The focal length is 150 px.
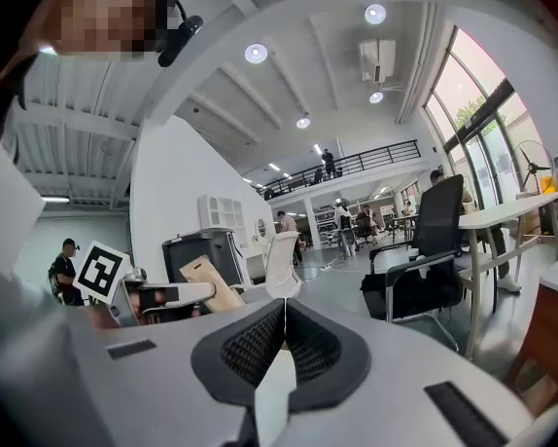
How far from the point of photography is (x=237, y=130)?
18.062ft

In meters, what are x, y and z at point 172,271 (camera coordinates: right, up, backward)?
(-0.981, -0.428, -1.158)

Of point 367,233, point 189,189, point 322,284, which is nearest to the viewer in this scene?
point 322,284

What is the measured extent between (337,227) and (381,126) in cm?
482.5

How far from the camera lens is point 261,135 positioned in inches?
235.54

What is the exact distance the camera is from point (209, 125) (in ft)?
16.133

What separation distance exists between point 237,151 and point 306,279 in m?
6.433

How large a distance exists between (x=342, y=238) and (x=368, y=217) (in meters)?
1.549

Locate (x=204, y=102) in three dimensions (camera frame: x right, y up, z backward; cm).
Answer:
(-257.0, 409.4, -393.9)

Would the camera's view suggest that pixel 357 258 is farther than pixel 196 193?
Yes

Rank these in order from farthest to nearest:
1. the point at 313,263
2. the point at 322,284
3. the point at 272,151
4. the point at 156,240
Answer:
the point at 272,151
the point at 313,263
the point at 322,284
the point at 156,240

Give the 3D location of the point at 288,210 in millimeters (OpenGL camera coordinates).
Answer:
(417, 579, -6646)

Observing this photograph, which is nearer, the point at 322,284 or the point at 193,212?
the point at 322,284

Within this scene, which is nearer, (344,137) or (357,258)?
(357,258)

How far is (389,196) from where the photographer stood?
5.318m

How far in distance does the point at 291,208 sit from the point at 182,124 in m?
5.032

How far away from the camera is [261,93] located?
4.272 meters

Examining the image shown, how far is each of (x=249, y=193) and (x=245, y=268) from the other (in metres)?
2.871

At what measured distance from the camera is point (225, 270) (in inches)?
48.14

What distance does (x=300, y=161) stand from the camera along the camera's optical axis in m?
6.955

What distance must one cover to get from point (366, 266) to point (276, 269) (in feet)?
7.058

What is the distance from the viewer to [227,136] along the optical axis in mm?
5670

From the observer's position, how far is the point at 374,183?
5100 millimetres
